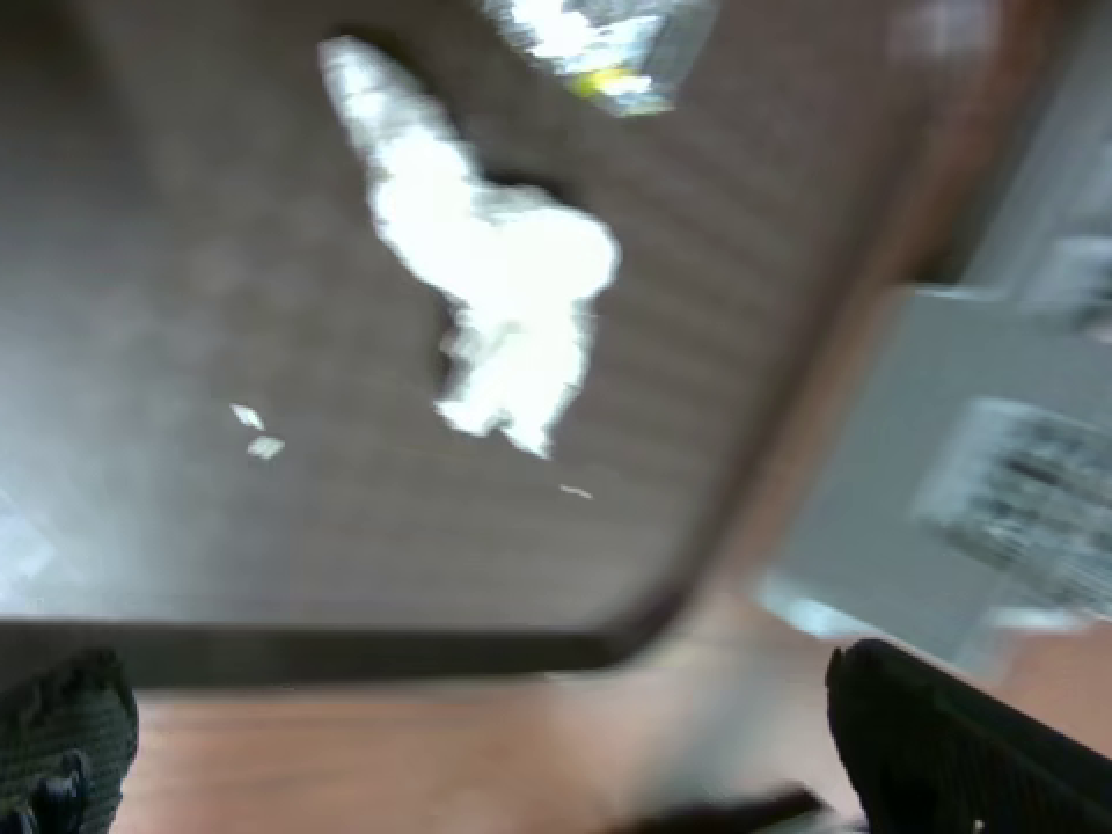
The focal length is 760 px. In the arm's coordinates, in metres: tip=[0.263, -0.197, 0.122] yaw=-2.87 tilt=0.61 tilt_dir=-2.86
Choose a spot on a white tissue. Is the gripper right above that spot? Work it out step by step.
White tissue: pixel (508, 251)
Going straight down, the gripper lands at: (190, 374)
Gap right in the image ≈ 0.081 m
Gap up in the image ≈ 0.024 m
Image right, in the arm's axes = (cos(yaw), sin(yaw)) = (cos(-2.87), sin(-2.87)) = (-0.963, -0.268)
Image up, in the arm's axes = (-sin(yaw), cos(yaw)) = (0.268, -0.963)
Move = gap right · image right + gap up · image up = 0.081 · (-0.963, -0.268) + 0.024 · (0.268, -0.963) = (-0.072, -0.045) m
Goal = tip + move = (0.263, -0.197) + (-0.072, -0.045) = (0.191, -0.242) m
Length of the move = √((-0.072)² + (-0.045)²) = 0.085 m
Lined up (within 0.02 m)? 0.085 ≥ 0.02, so no
